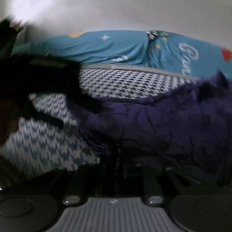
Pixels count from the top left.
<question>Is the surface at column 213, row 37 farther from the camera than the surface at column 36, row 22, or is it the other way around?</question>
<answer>I think the surface at column 36, row 22.</answer>
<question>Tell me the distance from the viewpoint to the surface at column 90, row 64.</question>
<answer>It's roughly 61.4 cm from the lens.</answer>
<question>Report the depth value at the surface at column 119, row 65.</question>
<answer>The surface at column 119, row 65 sits about 56.4 cm away.</answer>
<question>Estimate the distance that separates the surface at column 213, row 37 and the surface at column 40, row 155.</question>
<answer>I'd say 74.3 cm.</answer>
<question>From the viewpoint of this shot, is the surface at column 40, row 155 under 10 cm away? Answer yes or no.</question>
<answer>No.</answer>
